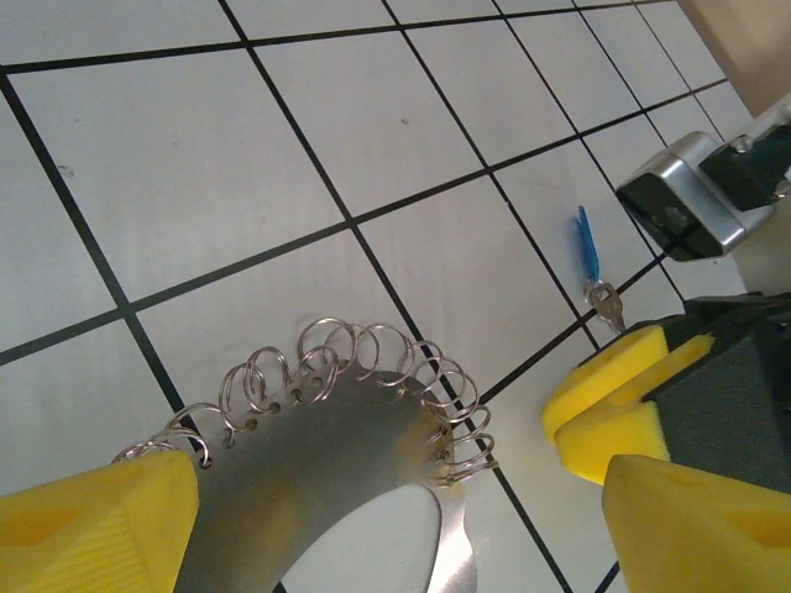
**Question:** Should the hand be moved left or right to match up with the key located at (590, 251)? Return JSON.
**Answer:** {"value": "right"}

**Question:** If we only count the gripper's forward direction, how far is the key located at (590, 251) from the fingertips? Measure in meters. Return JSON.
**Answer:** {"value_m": 0.203}

